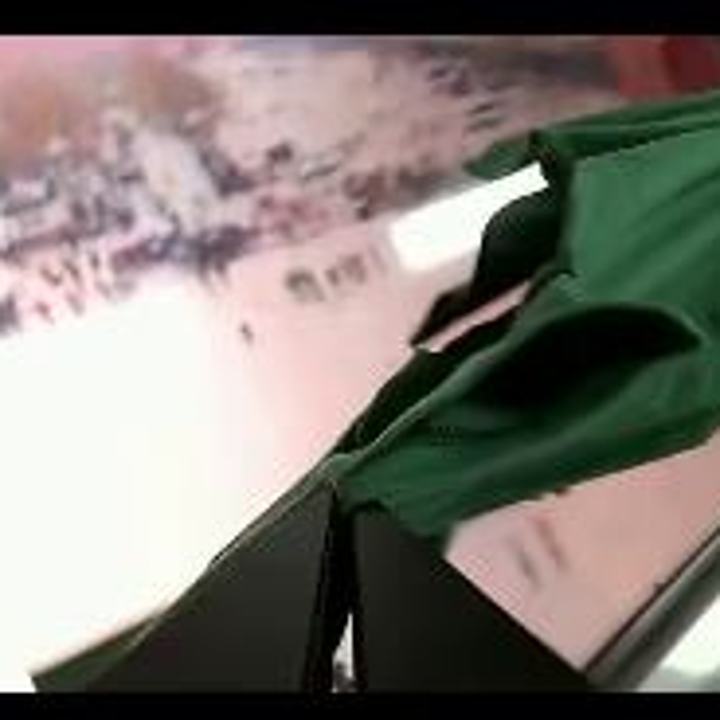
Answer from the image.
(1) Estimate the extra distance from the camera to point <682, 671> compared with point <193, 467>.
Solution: ~16.5 cm
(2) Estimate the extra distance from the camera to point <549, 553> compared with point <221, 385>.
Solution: ~12.0 cm
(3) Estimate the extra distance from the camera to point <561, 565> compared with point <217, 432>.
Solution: ~13.6 cm
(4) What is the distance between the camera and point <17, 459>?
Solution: ~46.5 cm
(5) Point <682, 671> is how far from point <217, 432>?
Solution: ~39.5 cm
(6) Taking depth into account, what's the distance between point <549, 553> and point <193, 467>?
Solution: ~28.0 cm
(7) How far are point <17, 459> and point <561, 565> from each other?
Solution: ~38.7 cm
